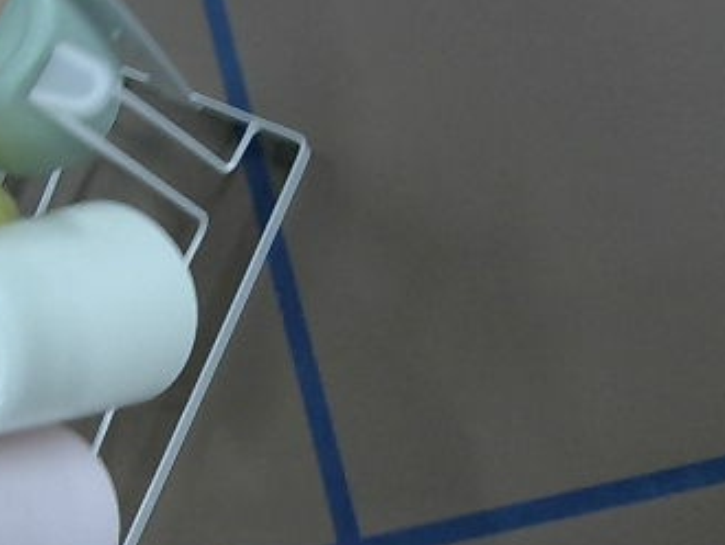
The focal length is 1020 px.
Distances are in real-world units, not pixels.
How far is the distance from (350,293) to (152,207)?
0.10 meters

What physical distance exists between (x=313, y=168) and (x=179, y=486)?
0.15 m

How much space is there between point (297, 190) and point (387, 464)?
0.12m

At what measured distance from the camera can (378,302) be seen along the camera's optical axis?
43.3 centimetres

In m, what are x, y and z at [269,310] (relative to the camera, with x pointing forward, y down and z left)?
(0.437, 0.016, 0.040)

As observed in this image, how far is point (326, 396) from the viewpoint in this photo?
428 millimetres

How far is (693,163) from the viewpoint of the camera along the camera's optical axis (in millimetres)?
429

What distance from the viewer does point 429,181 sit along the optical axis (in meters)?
0.44

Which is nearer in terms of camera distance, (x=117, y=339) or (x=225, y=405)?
(x=117, y=339)

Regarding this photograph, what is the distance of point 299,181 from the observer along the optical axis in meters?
0.45

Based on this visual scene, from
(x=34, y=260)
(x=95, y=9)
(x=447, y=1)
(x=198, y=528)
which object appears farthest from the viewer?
(x=447, y=1)

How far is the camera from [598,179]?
43.2 cm

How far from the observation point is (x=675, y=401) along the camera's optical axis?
41.4 centimetres

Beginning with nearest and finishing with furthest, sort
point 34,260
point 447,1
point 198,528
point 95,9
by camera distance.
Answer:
1. point 34,260
2. point 95,9
3. point 198,528
4. point 447,1

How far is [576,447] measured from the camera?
414 millimetres

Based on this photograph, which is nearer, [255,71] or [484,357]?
[484,357]

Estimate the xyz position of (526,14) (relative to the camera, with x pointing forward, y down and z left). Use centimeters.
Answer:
(44.9, -11.2, -7.0)

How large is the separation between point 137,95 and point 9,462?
206mm

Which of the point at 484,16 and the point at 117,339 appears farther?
the point at 484,16

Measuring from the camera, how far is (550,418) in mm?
417

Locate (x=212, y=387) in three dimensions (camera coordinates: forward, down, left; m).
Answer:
(0.433, 0.049, 0.064)

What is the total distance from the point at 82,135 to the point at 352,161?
14.9cm

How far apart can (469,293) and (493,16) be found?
0.402 ft
